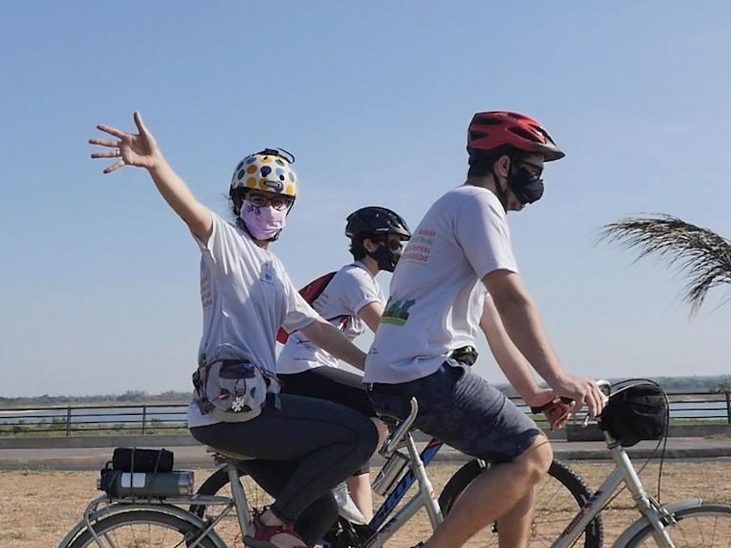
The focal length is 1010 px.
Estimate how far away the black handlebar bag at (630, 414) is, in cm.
356.2
